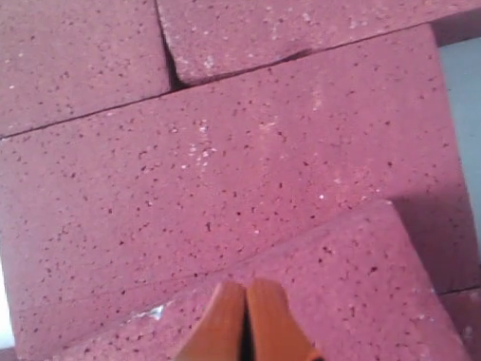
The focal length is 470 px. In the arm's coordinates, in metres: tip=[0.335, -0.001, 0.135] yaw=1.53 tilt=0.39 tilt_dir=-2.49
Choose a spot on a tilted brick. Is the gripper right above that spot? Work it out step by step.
Tilted brick: at (347, 306)
Spot straight below the gripper: (281, 271)
Offset right in the picture ≈ 0.023 m
Offset up in the picture ≈ -0.011 m
Picture right, in the arm's axes = (cos(yaw), sin(yaw)) = (cos(1.53), sin(1.53)) = (0.041, 0.999)
Picture up, in the arm's axes = (-sin(yaw), cos(yaw)) = (-0.999, 0.041)
Move = offset right * picture right + offset up * picture up = 0.023 * (0.041, 0.999) + (-0.011) * (-0.999, 0.041) = (0.012, 0.023) m
Goal = tip + move = (0.335, -0.001) + (0.012, 0.023) = (0.347, 0.022) m
Length of the move = sqrt(0.012^2 + 0.023^2) = 0.026 m
Lined up (within 0.02 m)? 0.026 >= 0.02, so no
